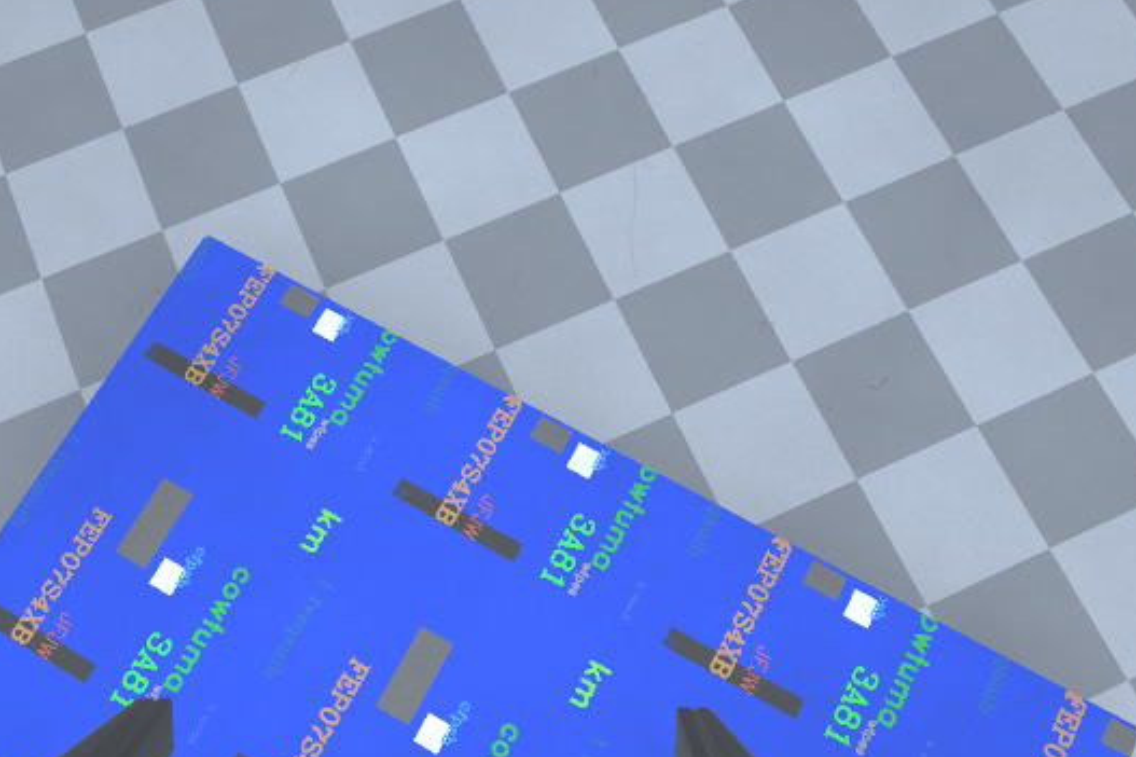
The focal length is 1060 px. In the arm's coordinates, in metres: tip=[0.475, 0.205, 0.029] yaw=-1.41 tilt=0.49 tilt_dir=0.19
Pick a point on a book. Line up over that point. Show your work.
Book: at (440, 669)
Going straight down, the gripper lands at: (439, 727)
Error right in the image ≈ -0.001 m
Error up in the image ≈ 0.009 m
Image right, in the arm's axes = (cos(yaw), sin(yaw)) = (cos(-1.41), sin(-1.41)) = (0.160, -0.987)
Image up, in the arm's axes = (-sin(yaw), cos(yaw)) = (0.987, 0.160)
Move = error right × image right + error up × image up = -0.001 × (0.160, -0.987) + 0.009 × (0.987, 0.160) = (0.009, 0.002) m
Target = tip + move = (0.475, 0.205) + (0.009, 0.002) = (0.484, 0.207) m
Length of the move = √(0.009² + 0.002²) = 0.009 m
Lined up before the move (within 0.02 m)? 0.009 < 0.02, so yes
